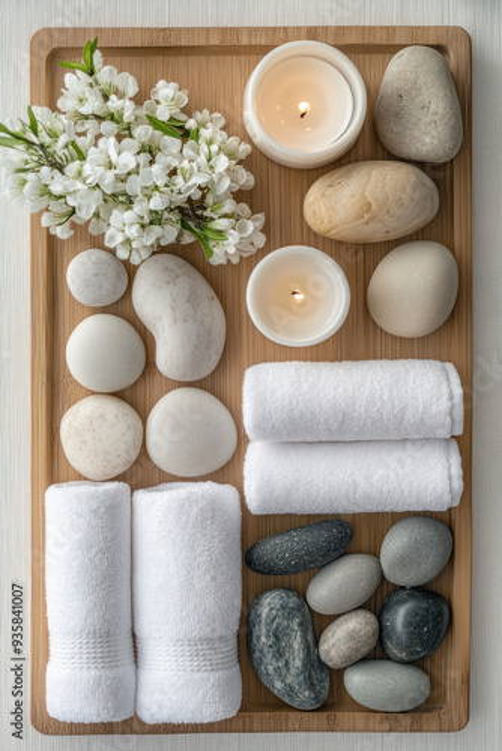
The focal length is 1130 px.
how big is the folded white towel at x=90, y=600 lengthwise Maybe 14.3cm.
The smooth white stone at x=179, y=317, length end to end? I'd say 8.1cm.
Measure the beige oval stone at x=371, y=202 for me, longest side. Roughly 8.0cm at its longest.
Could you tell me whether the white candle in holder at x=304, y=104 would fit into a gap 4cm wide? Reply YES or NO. NO
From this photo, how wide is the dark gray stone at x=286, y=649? Approximately 4.1cm.
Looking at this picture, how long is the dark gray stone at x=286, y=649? Estimated 7.5cm.
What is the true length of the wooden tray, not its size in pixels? It's 43.6cm long.
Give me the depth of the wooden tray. Approximately 70.5cm.
